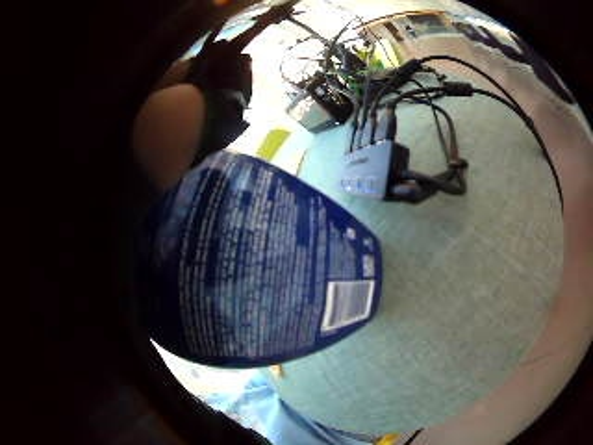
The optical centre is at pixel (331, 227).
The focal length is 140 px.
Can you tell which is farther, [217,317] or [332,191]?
[332,191]

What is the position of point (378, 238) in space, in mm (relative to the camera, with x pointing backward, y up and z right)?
(-122, -10, 42)

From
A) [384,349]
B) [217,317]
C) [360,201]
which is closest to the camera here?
[217,317]

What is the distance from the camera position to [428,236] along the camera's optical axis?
9.2 centimetres

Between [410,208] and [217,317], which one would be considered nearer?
[217,317]

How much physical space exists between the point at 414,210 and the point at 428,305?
0.074m

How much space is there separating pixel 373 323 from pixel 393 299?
2.9 centimetres

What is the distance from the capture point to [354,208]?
14.8 cm

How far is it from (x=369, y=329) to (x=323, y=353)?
0.077 metres

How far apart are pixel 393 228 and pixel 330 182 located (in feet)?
0.373

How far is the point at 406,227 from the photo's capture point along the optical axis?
10.6cm

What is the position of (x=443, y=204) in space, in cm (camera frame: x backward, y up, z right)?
(-8.7, 1.7, 8.5)

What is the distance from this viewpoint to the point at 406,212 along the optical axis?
0.108m

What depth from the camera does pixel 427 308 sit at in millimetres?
79

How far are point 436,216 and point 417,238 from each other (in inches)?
0.89

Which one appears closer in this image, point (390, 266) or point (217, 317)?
point (217, 317)

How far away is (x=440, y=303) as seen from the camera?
0.074 metres

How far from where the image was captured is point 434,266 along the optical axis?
85mm

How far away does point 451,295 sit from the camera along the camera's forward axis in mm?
70

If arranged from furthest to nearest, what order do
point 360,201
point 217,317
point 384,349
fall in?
point 360,201, point 384,349, point 217,317

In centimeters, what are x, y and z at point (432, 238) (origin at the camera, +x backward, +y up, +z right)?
(-9.0, -0.8, 7.5)

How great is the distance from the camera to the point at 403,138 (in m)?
0.126

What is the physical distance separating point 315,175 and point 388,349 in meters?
0.244
